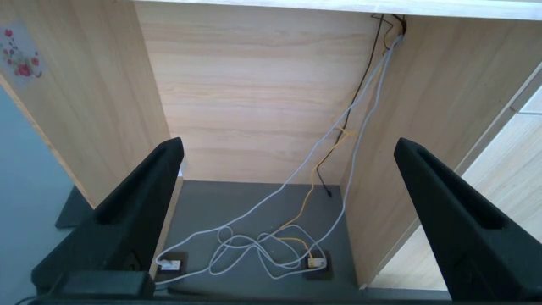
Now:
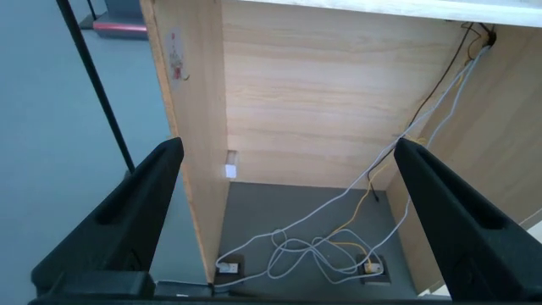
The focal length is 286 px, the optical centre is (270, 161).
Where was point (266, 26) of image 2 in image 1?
[181, 24]
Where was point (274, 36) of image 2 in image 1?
[192, 33]
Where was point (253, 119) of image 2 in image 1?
[191, 116]
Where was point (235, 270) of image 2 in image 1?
[177, 267]
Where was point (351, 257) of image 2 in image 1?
[295, 253]
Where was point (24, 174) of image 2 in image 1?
out of view
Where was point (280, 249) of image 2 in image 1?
[224, 245]
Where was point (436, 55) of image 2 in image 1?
[357, 46]
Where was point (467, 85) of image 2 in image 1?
[390, 75]
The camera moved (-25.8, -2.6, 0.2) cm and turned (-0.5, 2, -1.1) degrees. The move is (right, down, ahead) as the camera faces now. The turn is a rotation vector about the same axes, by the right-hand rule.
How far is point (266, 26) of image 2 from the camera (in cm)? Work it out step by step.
Same point in image 1: (181, 24)
Lens distortion: small
Without the rotation = (181, 24) rotated by (0.5, -2, 1.1) degrees = (172, 18)
Shift in x = 172 - 266 = -94 px
Pixels from centre = 172 - 270 = -98 px
Depth = (focal length * move right - pixels from centre * move ahead) / shift = (286 * (-25.8) - (-98) * 0.2) / (-94) = (-7378.8 - (-19.6)) / (-94) = -7359.2 / (-94) = 78.3 cm
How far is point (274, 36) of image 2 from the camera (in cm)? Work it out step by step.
Same point in image 1: (192, 33)
Lens distortion: small
Without the rotation = (192, 33) rotated by (0.5, -2, 1.1) degrees = (183, 27)
Shift in x = 183 - 274 = -91 px
Pixels from centre = 183 - 270 = -87 px
Depth = (focal length * move right - pixels from centre * move ahead) / shift = (286 * (-25.8) - (-87) * 0.2) / (-91) = (-7378.8 - (-17.4)) / (-91) = -7361.4 / (-91) = 80.9 cm
